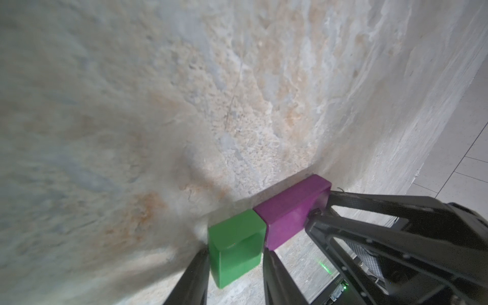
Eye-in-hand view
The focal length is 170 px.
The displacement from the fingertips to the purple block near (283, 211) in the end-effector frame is 1 inch right, 1 inch up and 1 inch forward.
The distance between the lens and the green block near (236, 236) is 3 inches.
